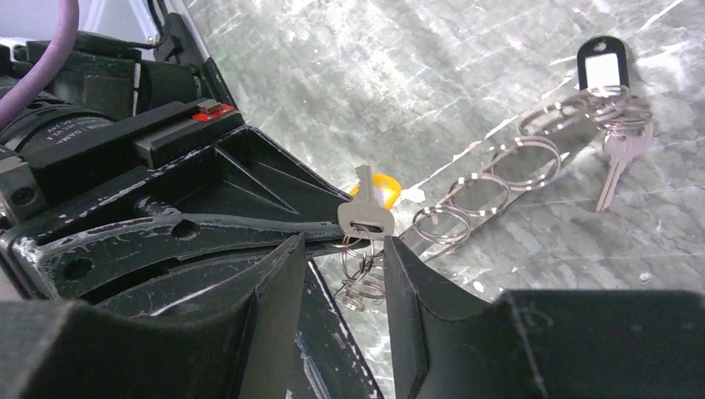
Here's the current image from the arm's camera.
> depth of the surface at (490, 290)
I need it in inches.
9.8
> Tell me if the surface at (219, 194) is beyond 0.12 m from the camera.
Yes
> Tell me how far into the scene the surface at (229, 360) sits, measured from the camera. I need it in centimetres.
6.1
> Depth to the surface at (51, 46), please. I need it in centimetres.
15.5
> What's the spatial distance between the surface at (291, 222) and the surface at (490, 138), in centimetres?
15.1
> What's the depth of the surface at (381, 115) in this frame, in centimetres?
28.3
